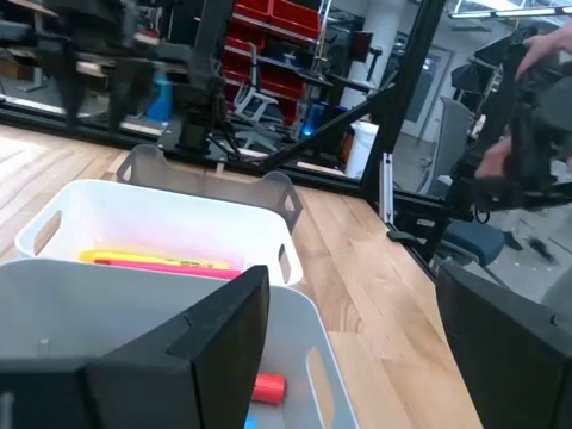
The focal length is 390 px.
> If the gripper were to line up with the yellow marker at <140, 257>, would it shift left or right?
Left
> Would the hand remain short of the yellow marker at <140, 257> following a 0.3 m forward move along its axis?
Nope
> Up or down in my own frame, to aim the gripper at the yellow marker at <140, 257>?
Down
